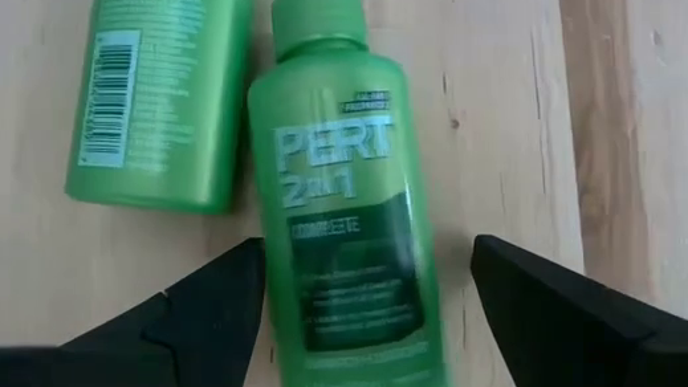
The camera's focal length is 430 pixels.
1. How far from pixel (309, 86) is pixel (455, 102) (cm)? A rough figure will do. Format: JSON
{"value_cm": 4}
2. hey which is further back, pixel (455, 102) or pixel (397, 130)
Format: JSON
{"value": "pixel (455, 102)"}
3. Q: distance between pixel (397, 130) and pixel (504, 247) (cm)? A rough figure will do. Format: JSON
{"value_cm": 4}
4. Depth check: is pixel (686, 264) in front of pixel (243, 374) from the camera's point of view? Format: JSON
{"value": false}
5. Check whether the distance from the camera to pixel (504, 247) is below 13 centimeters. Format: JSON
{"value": true}
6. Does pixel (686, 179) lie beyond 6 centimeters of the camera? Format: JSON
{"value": true}
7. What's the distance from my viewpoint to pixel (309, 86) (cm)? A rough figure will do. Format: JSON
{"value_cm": 9}
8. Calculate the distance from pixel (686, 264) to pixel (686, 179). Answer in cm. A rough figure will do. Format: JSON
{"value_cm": 2}
